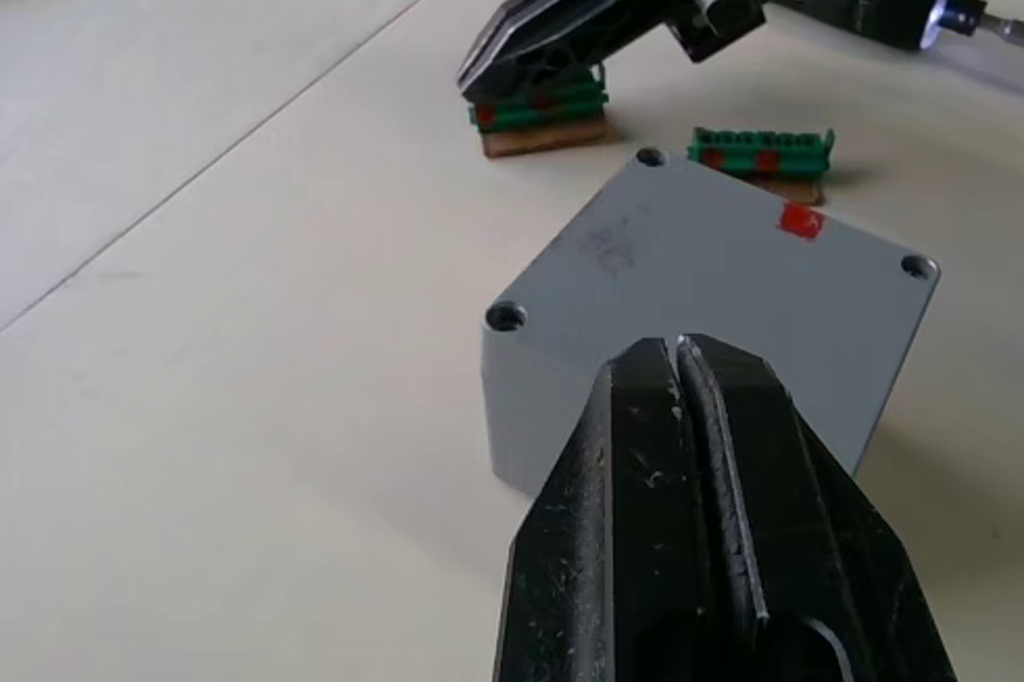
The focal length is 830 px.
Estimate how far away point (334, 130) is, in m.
0.29
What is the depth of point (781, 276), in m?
0.18
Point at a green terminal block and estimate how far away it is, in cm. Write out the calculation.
Position in the image: (743, 153)
Endpoints: (689, 151), (831, 153)
Span in the image = √((831 - 689)² + (153 - 151)²) = 142 px
Real span ≈ 4.8 cm
Distance from the camera = focal length · real span / span in the image = 830 · 4.8 / 142 = 28.1 cm
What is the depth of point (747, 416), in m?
0.07
